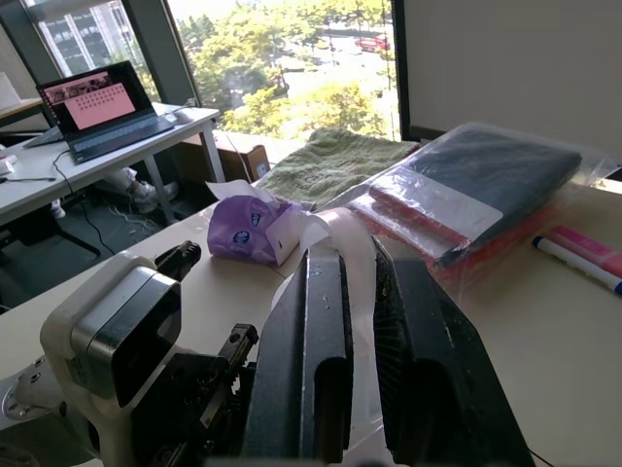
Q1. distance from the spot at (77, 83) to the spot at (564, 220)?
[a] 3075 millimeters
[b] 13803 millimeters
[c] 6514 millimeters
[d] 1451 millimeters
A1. [d]

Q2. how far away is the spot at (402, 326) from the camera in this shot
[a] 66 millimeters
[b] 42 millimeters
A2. [a]

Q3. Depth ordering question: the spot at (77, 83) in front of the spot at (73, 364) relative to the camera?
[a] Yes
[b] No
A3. [b]

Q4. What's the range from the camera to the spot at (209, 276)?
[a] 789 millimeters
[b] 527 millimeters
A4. [b]

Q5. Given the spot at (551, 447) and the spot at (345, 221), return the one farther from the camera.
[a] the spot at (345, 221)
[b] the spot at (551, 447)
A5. [b]

